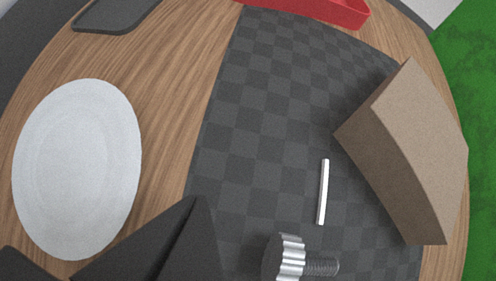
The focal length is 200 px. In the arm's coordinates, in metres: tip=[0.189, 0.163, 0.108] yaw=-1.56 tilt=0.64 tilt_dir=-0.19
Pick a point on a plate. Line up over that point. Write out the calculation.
Plate: pixel (77, 168)
Going straight down, the gripper lands at: (202, 204)
Offset right in the picture ≈ -0.135 m
Offset up in the picture ≈ 0.016 m
Picture right, in the arm's axes = (cos(yaw), sin(yaw)) = (cos(-1.56), sin(-1.56)) = (0.011, -1.000)
Picture up, in the arm's axes = (-sin(yaw), cos(yaw)) = (1.000, 0.011)
Move = offset right × picture right + offset up × picture up = -0.135 × (0.011, -1.000) + 0.016 × (1.000, 0.011) = (0.015, 0.135) m
New position = tip + move = (0.189, 0.163) + (0.015, 0.135) = (0.204, 0.298) m
Length of the move = √(0.015² + 0.135²) = 0.136 m
Lined up already (within 0.02 m)? 0.136 ≥ 0.02, so no
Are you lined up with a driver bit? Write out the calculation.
Driver bit: pixel (322, 192)
Going straight down, the gripper lands at: (202, 204)
Offset right in the picture ≈ 0.113 m
Offset up in the picture ≈ 0.013 m
Picture right, in the arm's axes = (cos(yaw), sin(yaw)) = (cos(-1.56), sin(-1.56)) = (0.011, -1.000)
Picture up, in the arm's axes = (-sin(yaw), cos(yaw)) = (1.000, 0.011)
Move = offset right × picture right + offset up × picture up = 0.113 × (0.011, -1.000) + 0.013 × (1.000, 0.011) = (0.014, -0.113) m
New position = tip + move = (0.189, 0.163) + (0.014, -0.113) = (0.203, 0.050) m
Length of the move = √(0.014² + (-0.113)²) = 0.114 m
Lined up (within 0.02 m)? 0.114 ≥ 0.02, so no
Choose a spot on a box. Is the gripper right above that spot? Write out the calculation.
Box: pixel (410, 154)
Going straight down, the gripper lands at: (202, 204)
Offset right in the picture ≈ 0.183 m
Offset up in the picture ≈ 0.037 m
Picture right, in the arm's axes = (cos(yaw), sin(yaw)) = (cos(-1.56), sin(-1.56)) = (0.011, -1.000)
Picture up, in the arm's axes = (-sin(yaw), cos(yaw)) = (1.000, 0.011)
Move = offset right × picture right + offset up × picture up = 0.183 × (0.011, -1.000) + 0.037 × (1.000, 0.011) = (0.039, -0.183) m
New position = tip + move = (0.189, 0.163) + (0.039, -0.183) = (0.228, -0.020) m
Length of the move = √(0.039² + (-0.183)²) = 0.187 m
Lined up (within 0.02 m)? 0.187 ≥ 0.02, so no
